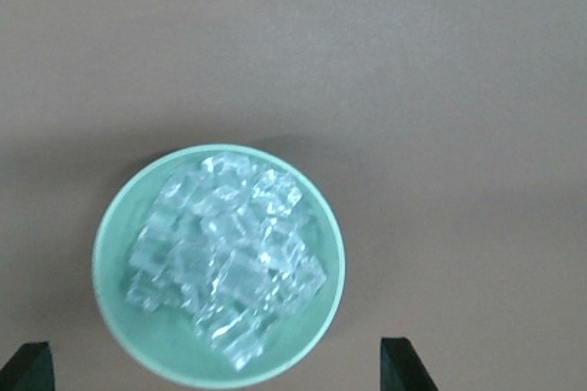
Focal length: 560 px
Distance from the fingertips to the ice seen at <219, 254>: 152 mm.
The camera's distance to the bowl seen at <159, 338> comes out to 318 mm.
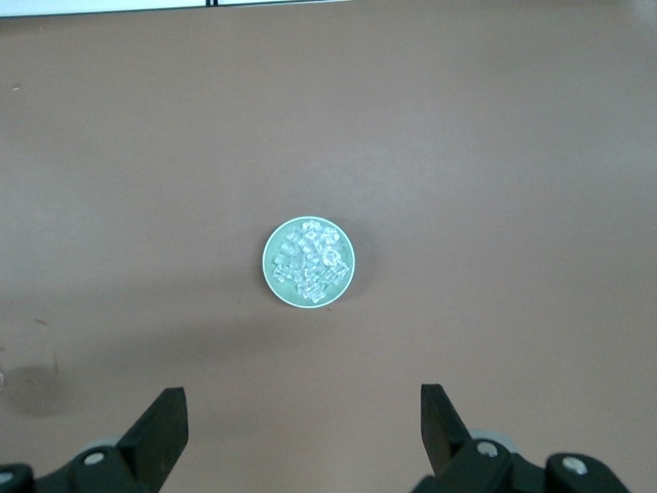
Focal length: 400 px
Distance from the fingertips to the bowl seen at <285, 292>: 437 mm.
